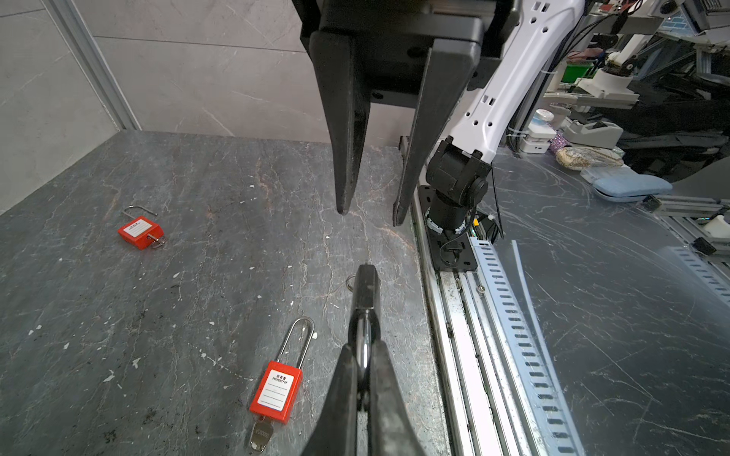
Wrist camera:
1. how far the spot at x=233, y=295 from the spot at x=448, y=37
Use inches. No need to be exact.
15
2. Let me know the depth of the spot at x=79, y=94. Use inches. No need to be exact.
22
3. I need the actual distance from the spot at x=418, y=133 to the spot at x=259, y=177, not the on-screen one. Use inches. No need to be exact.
20
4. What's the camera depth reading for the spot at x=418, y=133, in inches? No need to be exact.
5
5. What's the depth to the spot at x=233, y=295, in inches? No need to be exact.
14
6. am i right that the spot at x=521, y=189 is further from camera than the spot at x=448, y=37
Yes
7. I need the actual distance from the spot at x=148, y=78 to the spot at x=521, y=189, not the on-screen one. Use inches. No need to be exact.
36
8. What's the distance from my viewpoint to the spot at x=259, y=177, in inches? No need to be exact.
22
